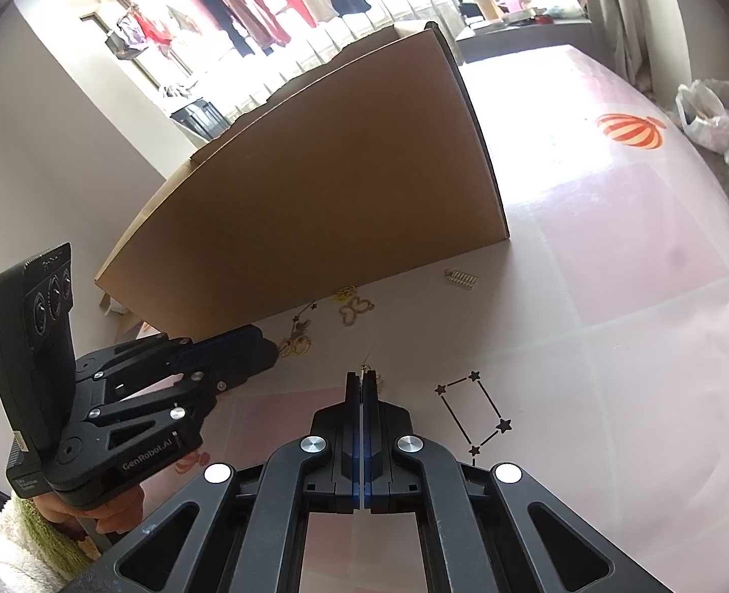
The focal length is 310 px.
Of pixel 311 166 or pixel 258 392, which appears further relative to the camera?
pixel 258 392

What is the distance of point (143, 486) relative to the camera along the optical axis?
17.4 cm

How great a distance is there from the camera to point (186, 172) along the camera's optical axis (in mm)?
291

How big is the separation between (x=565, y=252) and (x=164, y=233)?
207mm

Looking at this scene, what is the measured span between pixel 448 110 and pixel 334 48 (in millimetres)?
2029

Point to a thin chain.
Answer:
[371,352]

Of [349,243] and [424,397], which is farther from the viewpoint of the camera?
[349,243]

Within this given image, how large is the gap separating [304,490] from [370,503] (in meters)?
0.017

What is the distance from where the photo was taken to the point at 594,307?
0.104m

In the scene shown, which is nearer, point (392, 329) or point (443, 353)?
point (443, 353)

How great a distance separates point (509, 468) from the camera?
6.4cm

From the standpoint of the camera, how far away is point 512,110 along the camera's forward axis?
22.0 cm

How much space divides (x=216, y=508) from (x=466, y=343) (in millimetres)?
111

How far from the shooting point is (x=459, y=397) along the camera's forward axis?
0.115 metres

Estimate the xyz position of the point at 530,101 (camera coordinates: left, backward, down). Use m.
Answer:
(-0.152, -0.217, -0.182)

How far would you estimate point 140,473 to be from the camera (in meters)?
0.081

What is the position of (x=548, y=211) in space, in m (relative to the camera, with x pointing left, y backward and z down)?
(-0.099, -0.143, -0.047)

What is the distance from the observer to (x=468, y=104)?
9.3 centimetres
